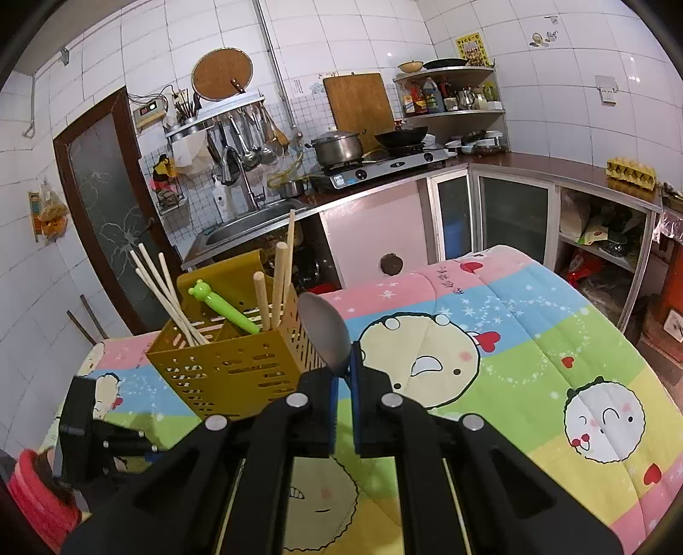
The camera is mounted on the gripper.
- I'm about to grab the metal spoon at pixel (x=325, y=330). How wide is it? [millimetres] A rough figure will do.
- Close to 18 mm.
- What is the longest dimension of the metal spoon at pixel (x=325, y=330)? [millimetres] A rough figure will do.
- It measures roughly 38 mm.
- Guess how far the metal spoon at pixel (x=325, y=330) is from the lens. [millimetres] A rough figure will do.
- Somewhere near 116 mm.
